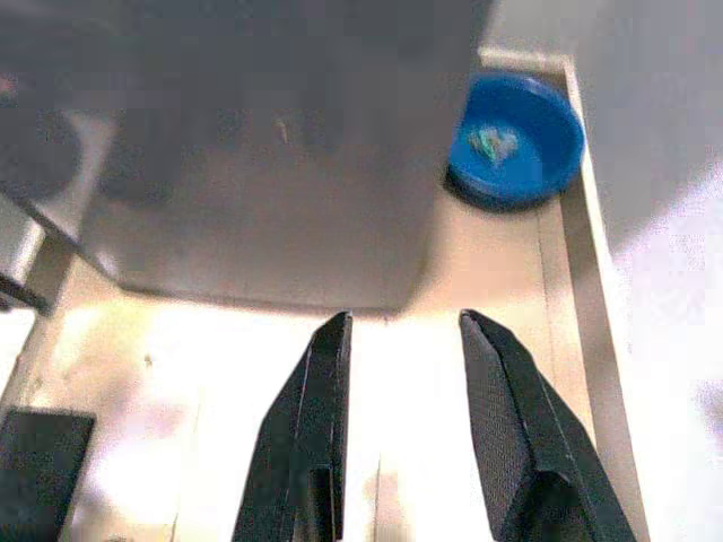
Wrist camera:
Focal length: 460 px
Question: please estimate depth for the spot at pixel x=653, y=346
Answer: Looks like 64.4 centimeters.

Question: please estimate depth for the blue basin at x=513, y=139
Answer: Looks like 96.0 centimeters.

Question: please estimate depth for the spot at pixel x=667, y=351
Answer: Looks like 61.3 centimeters.

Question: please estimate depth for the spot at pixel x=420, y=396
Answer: Looks like 76.5 centimeters.

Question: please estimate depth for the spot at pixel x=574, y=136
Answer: Looks like 85.3 centimeters.

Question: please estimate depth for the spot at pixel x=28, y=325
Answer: Looks like 76.4 centimeters.

